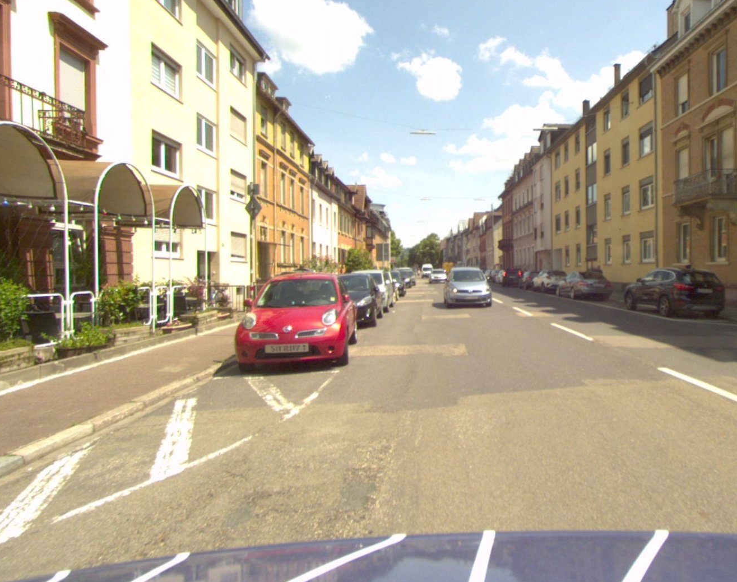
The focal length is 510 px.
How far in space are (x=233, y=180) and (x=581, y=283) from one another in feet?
54.3

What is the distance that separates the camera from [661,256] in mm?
21984

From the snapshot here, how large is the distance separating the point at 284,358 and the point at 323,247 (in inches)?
1355

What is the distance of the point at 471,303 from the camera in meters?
19.0

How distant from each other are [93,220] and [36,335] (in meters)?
3.52

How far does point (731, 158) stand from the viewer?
16314 mm

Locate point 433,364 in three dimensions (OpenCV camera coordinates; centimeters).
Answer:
(120, 126, 878)

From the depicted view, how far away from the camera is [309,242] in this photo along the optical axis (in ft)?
123

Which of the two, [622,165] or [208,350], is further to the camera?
[622,165]

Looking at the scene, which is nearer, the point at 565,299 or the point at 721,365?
the point at 721,365

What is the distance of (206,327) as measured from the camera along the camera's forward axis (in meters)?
13.9

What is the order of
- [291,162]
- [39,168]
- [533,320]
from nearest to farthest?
[39,168], [533,320], [291,162]

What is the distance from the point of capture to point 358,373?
8395mm

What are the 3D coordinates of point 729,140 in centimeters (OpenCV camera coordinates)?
(1350, -564, 1636)

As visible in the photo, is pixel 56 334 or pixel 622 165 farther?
pixel 622 165

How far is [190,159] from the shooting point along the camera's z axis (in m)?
20.3

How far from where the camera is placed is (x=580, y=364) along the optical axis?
780 centimetres

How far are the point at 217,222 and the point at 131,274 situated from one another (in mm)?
6541

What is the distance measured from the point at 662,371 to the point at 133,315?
948cm

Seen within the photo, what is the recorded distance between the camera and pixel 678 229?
20196mm

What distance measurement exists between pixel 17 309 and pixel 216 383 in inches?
106

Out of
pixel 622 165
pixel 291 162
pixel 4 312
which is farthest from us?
pixel 291 162

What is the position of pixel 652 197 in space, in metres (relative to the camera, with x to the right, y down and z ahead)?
(14.36, -4.73, 23.10)
